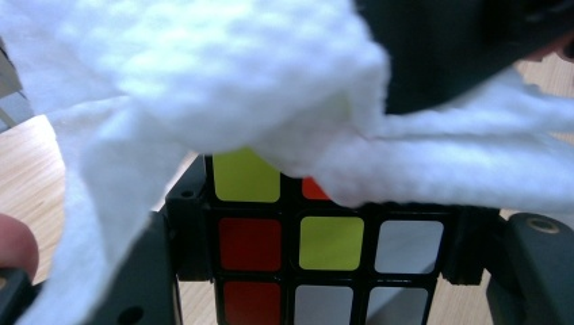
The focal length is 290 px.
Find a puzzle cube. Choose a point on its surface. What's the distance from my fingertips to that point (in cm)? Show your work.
Where the fingertips would meet: pixel (313, 179), depth ≈ 11.2 cm
Puzzle cube: pixel (307, 251), depth ≈ 7.8 cm
Forward = object depth - fingertip depth = 7.8 - 11.2 = -3.4 cm
Right of the fingertips ≈ -0.5 cm
Down from the fingertips ≈ 1.7 cm
Total distance = √(forward² + right² + down²) = √((-3.4)² + (-0.5)² + 1.7²) = 3.8 cm
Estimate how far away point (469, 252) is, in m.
0.077
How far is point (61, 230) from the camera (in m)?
0.254
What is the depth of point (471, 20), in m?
0.052
